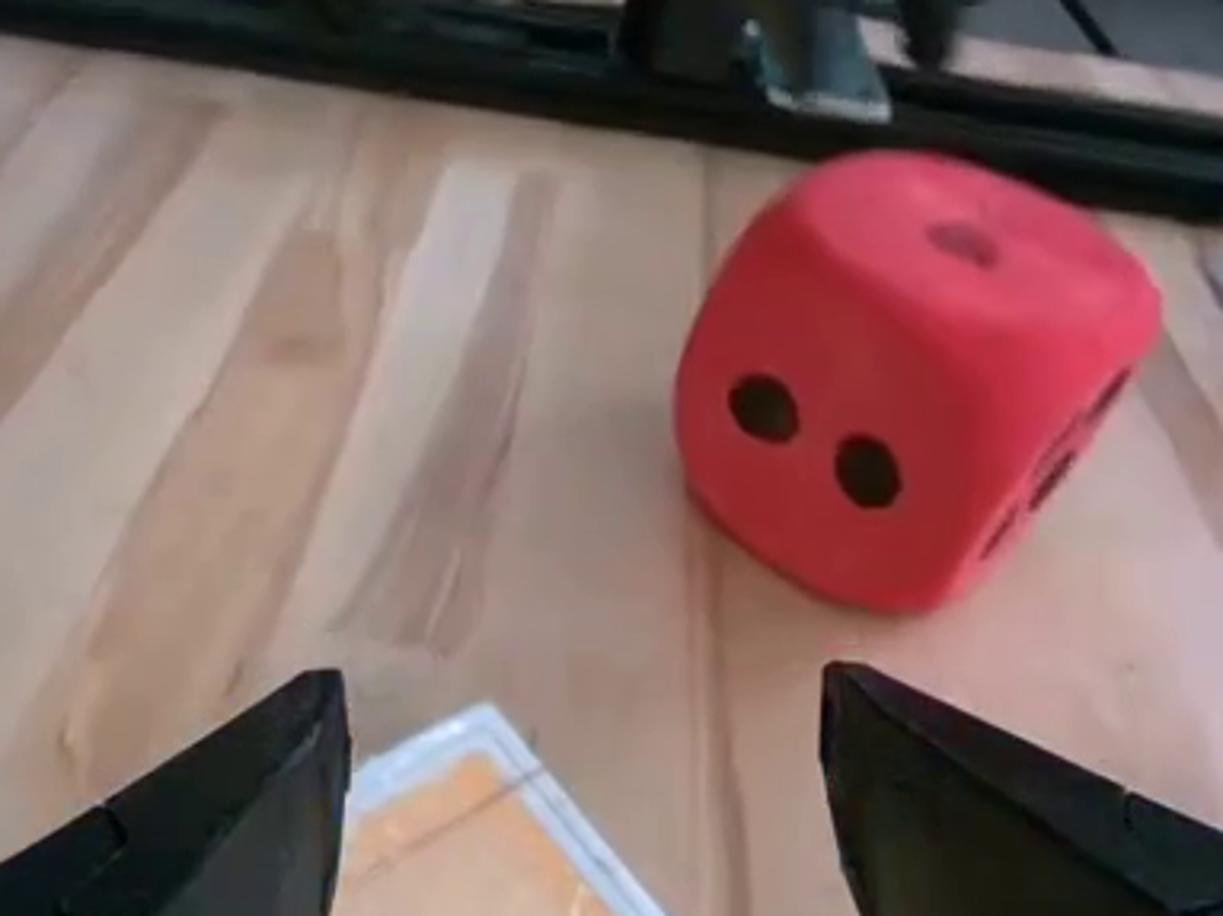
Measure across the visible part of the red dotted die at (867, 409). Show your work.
Actual span ≈ 10.3 cm
Edge pixels: (765, 563), (1018, 184)
Apparent span = sqrt((1018 - 765)^2 + (563 - 184)^2) = 456 px
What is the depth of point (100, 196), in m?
0.350
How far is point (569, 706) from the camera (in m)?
0.225
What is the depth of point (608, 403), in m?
0.299
